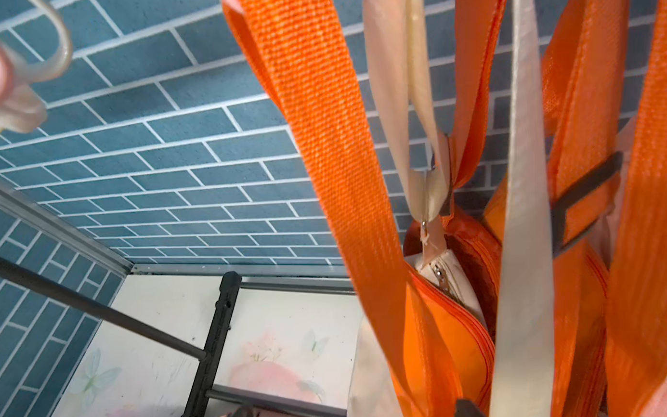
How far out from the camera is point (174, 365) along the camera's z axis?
599 mm

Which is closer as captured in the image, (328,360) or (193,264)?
(328,360)

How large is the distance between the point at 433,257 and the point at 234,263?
0.504 m

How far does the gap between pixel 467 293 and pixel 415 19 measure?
0.305 metres

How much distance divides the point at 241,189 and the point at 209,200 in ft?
0.250

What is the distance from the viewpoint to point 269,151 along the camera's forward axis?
42.0 cm

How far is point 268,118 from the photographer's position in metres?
0.379

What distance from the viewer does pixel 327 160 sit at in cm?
10.4

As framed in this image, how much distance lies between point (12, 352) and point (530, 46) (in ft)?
3.005

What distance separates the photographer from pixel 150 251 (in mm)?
757

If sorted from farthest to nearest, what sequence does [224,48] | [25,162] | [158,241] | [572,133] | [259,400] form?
[158,241], [25,162], [259,400], [224,48], [572,133]

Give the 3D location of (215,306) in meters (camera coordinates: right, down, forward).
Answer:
(-0.235, 0.183, 0.647)

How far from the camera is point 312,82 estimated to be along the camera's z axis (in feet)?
0.321

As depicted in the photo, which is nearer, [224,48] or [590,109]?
[590,109]

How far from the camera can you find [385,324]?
0.425 feet

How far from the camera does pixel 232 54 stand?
1.072 ft

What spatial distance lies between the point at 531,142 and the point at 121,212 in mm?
702

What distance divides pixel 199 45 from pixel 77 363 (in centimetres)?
76.5

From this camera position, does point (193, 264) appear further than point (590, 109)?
Yes

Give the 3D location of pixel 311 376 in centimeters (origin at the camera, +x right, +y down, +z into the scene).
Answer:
(-3.4, 25.0, 50.3)

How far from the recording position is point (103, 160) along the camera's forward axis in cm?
50.6

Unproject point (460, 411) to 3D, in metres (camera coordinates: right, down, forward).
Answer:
(0.036, 0.053, 0.087)

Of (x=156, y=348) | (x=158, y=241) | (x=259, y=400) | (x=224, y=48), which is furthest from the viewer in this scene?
(x=158, y=241)
